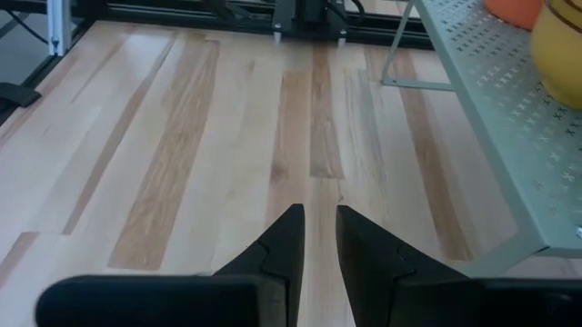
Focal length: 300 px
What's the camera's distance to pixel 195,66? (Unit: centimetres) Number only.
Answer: 43.8
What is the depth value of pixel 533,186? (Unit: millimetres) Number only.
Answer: 173
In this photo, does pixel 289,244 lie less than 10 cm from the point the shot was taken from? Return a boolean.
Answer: True
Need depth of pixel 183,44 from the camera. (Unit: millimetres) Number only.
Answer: 472
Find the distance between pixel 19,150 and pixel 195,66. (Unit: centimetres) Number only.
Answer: 23.5
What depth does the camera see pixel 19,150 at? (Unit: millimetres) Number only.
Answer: 325
